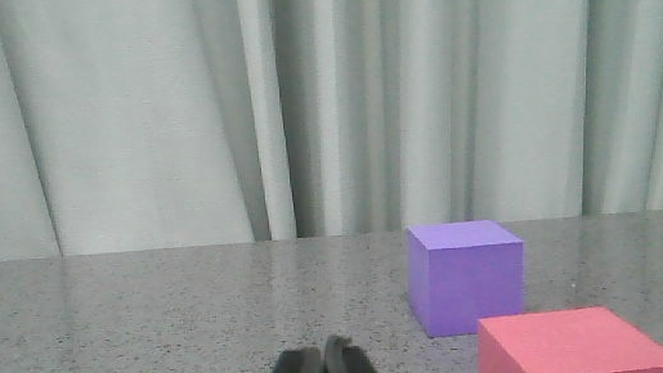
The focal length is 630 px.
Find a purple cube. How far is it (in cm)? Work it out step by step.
Pixel: (465, 264)
Edge pixels: (409, 282), (523, 273)
Size in pixels = sqrt((523 - 409)**2 + (282 - 273)**2) = 114 px
True size ~ 7.8 cm
Depth = focal length * true size / size in pixels = 630 * 7.8 / 114 = 43.1 cm
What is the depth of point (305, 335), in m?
0.425
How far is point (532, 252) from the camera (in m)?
0.568
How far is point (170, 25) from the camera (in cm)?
60.3
